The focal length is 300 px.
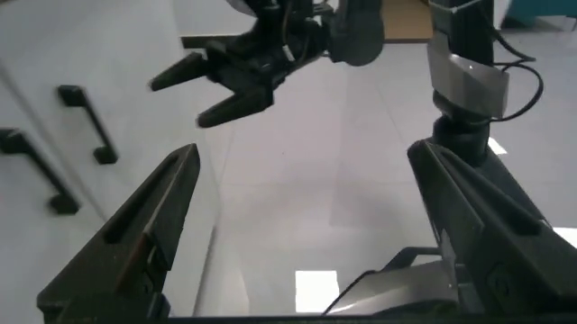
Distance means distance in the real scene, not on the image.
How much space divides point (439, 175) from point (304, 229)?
90.0 centimetres

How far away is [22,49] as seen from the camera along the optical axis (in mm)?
265

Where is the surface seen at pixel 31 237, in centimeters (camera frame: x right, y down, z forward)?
(-23.6, 6.6, 27.0)

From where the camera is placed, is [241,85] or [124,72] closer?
[241,85]

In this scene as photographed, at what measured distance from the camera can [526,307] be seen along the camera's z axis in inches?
2.80

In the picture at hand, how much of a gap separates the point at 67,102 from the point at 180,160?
288 mm

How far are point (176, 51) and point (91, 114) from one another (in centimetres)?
34.6

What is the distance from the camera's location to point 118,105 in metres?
0.415

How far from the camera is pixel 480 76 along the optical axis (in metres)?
0.385

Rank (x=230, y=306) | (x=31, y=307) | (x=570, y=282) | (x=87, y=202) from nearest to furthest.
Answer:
(x=570, y=282) → (x=31, y=307) → (x=87, y=202) → (x=230, y=306)

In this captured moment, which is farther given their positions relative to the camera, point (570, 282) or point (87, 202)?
point (87, 202)

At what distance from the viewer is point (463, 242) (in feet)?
0.303

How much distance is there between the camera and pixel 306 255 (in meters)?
0.910

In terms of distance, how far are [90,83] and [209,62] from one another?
151mm

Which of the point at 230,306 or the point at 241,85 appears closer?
the point at 241,85

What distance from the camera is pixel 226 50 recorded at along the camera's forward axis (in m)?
0.326

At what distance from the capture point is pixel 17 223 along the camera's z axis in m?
0.257

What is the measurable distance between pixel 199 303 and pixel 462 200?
83.6 cm

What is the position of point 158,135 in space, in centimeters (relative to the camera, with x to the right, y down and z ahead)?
(-23.6, -5.6, 53.8)

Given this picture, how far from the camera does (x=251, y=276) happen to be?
0.852 metres

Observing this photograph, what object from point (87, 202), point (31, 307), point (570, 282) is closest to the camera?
point (570, 282)

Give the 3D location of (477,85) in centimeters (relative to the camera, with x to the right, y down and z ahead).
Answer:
(25.3, -10.7, 38.9)

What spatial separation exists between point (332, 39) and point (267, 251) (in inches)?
27.86
